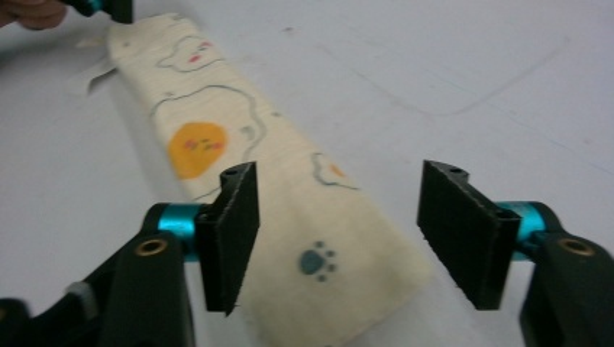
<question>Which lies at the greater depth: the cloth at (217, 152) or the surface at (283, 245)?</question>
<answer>the cloth at (217, 152)</answer>
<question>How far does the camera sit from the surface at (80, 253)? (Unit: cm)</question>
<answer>16.2 cm</answer>
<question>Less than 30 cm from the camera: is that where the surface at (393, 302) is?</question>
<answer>yes</answer>
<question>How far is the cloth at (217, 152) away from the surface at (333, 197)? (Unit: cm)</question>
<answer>7.7 cm</answer>
